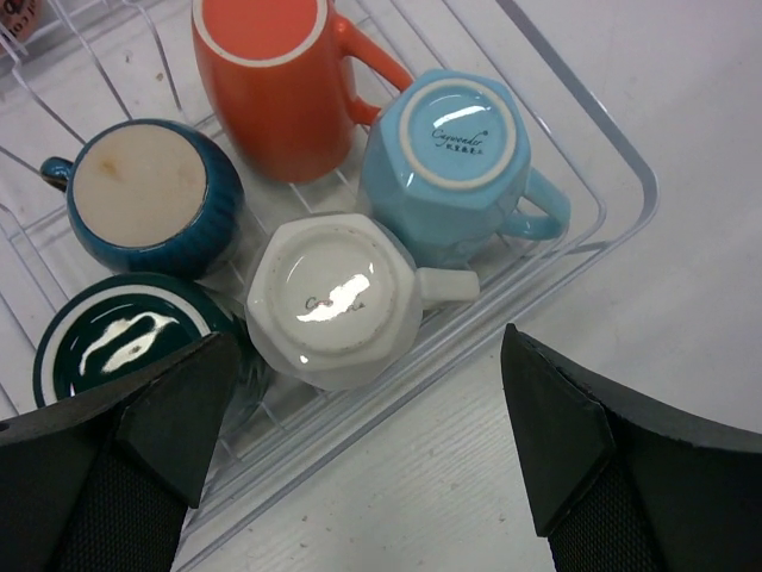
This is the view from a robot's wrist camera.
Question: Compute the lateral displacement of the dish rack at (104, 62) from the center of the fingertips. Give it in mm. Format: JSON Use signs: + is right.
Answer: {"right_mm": -190}

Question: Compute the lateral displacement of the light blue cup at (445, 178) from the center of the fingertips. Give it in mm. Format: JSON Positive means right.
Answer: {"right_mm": 31}

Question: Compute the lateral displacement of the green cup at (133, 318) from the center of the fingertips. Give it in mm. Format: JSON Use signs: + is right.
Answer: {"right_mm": -96}

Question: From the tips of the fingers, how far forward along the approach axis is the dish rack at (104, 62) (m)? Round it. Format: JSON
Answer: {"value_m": 0.25}

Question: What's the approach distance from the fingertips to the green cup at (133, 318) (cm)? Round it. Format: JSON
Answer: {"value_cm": 4}

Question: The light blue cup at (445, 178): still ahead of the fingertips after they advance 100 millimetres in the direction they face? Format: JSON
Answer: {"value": false}

